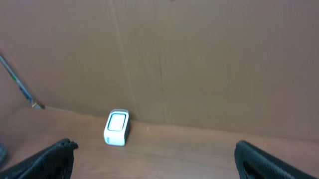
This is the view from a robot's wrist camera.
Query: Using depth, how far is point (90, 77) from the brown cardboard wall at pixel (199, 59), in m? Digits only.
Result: 0.471
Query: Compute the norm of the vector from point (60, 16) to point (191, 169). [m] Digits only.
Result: 0.720
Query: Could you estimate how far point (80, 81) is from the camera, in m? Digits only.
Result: 0.748
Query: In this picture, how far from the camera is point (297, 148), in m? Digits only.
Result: 0.597
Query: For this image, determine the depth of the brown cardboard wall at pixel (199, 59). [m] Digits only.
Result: 0.532
